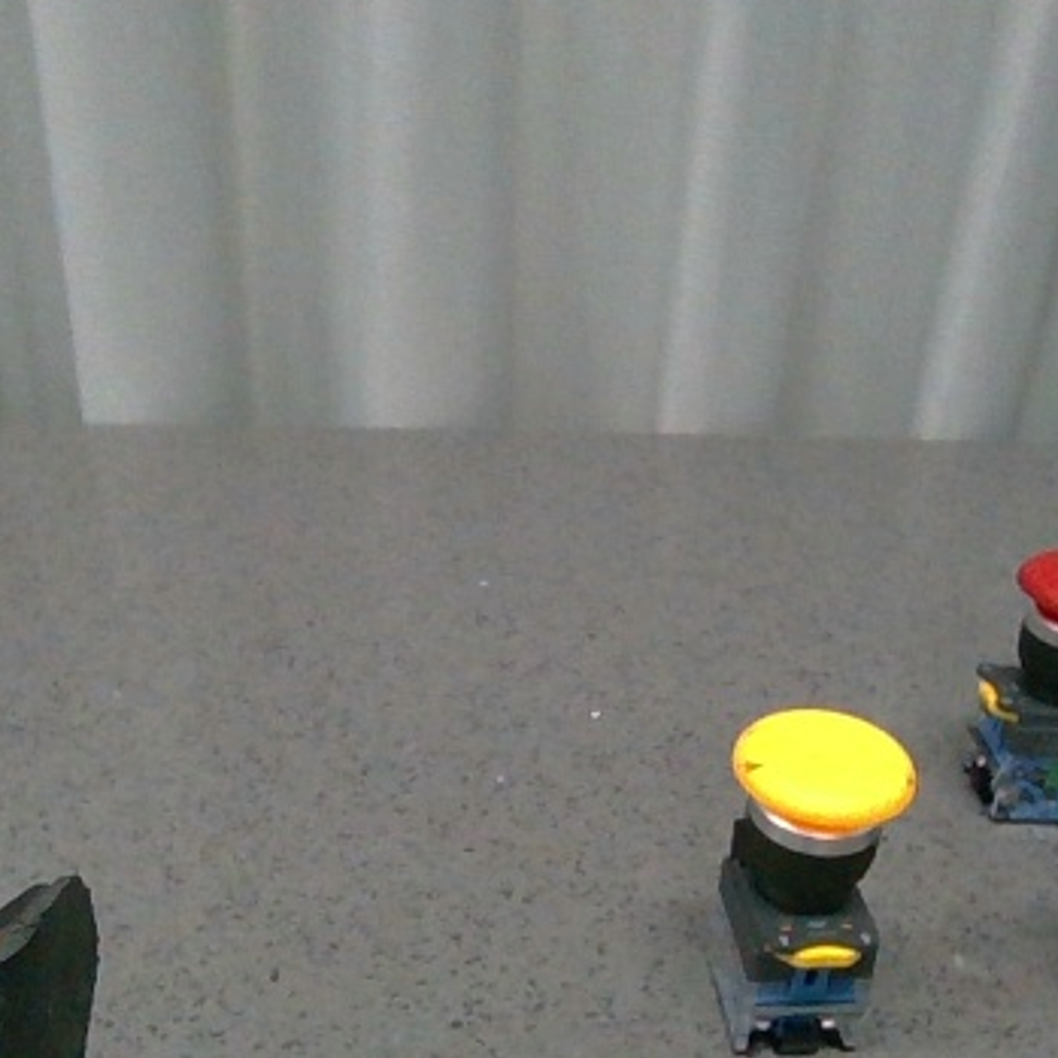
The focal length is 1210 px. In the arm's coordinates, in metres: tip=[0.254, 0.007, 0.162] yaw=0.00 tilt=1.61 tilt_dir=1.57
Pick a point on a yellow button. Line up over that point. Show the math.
Yellow button: at (823, 771)
Where the gripper would land: below the picture
Offset right in the picture ≈ 0.070 m
Offset up in the picture ≈ 0.136 m
Picture right, in the arm's axes = (cos(yaw), sin(yaw)) = (cos(0.00), sin(0.00)) = (1.000, 0.000)
Picture up, in the arm's axes = (-sin(yaw), cos(yaw)) = (0.000, 1.000)
Move = offset right × picture right + offset up × picture up = 0.070 × (1.000, 0.000) + 0.136 × (0.000, 1.000) = (0.070, 0.136) m
New position = tip + move = (0.254, 0.007) + (0.070, 0.136) = (0.324, 0.143) m
Length of the move = √(0.070² + 0.136²) = 0.153 m
Lined up before the move (within 0.02 m)? 0.153 ≥ 0.02, so no
